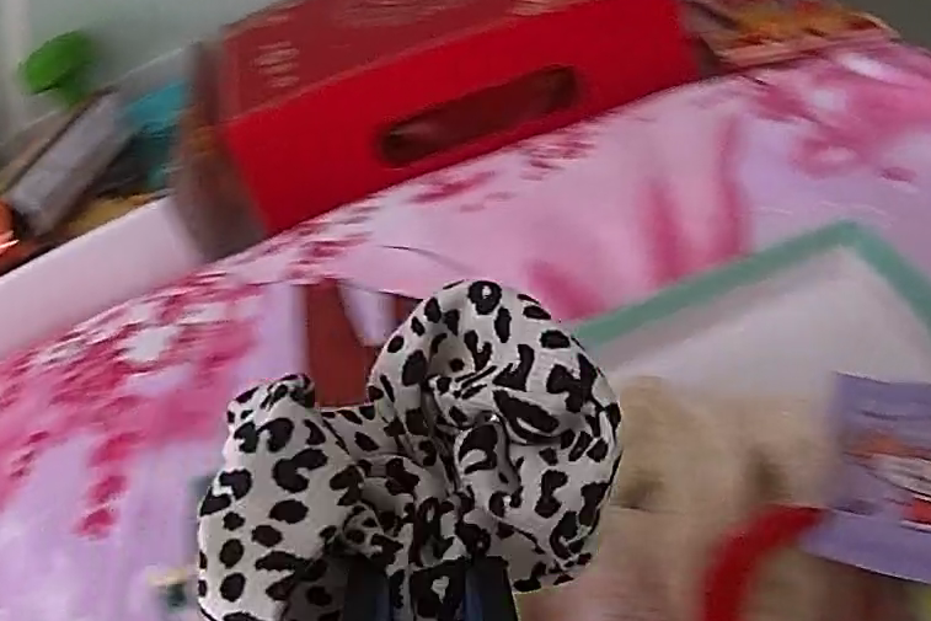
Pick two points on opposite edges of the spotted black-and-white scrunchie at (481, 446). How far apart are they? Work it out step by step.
Real span ≈ 7.2 cm
Edges: (199, 598), (609, 385)
Apparent span = sqrt((609 - 199)^2 + (598 - 385)^2) = 462 px
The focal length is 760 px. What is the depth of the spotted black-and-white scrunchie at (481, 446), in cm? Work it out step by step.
Distance from the camera = focal length * real span / apparent span = 760 * 7.2 / 462 = 11.8 cm
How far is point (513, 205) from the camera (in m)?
0.391
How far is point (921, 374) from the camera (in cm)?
24.5
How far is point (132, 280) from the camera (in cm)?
46.8
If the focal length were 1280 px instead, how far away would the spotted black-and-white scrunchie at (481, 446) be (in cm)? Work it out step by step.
Distance from the camera = focal length * real span / apparent span = 1280 * 7.2 / 462 = 19.9 cm
